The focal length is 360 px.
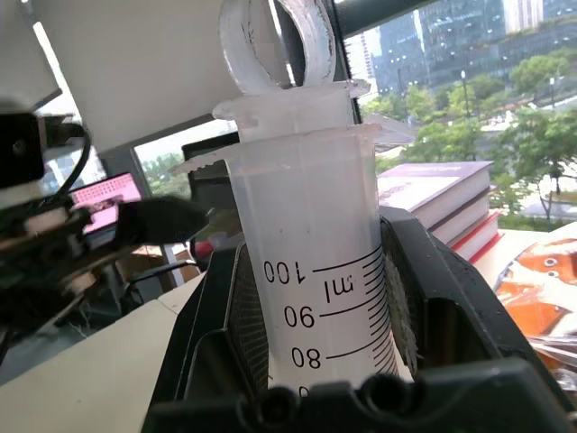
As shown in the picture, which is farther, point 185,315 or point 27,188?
point 27,188

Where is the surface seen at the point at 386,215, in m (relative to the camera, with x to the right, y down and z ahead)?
(0.025, 0.000, 0.086)

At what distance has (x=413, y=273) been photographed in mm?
68

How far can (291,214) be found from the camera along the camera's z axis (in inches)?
2.95

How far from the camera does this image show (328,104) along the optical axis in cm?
7.3

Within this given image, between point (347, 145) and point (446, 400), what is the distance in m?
0.048

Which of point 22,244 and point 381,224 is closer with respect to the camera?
point 381,224

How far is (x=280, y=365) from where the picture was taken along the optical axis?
0.085 meters

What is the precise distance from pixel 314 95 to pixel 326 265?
3.6 cm

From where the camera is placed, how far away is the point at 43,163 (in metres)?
0.170

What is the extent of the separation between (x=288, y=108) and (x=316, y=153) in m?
0.011

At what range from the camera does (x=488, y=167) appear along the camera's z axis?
0.457 metres

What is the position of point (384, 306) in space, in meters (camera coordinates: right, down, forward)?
(0.024, 0.022, 0.086)

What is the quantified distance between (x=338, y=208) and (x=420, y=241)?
1.9cm

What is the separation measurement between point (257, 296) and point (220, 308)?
0.73 inches

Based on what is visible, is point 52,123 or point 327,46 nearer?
point 327,46

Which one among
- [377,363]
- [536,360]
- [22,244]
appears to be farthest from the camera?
[22,244]

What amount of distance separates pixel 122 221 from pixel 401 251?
16.8 cm

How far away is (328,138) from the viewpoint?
7.2 centimetres

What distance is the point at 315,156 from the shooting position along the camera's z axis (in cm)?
7.2

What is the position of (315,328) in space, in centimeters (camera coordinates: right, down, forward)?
(0.7, 2.6, 8.1)

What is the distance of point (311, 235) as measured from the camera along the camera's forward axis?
0.076 meters

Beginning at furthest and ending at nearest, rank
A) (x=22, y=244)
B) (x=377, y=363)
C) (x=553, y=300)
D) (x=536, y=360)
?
(x=553, y=300) > (x=22, y=244) > (x=377, y=363) > (x=536, y=360)
